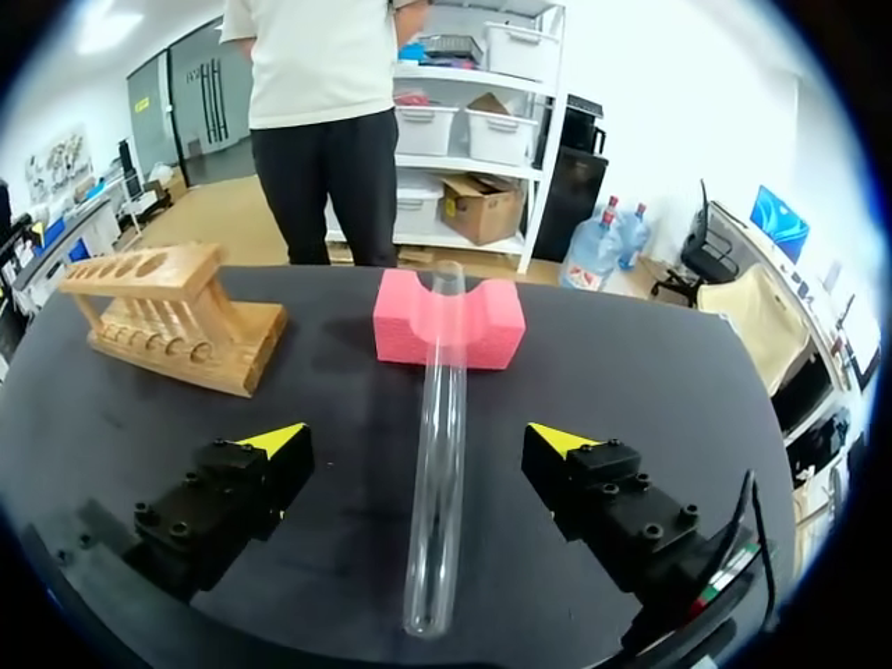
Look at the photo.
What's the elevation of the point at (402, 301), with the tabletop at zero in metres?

0.037 meters

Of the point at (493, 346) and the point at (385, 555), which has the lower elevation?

The point at (385, 555)

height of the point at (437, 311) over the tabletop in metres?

0.028 meters

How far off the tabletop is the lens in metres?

0.144 meters

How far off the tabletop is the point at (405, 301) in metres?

0.037 meters

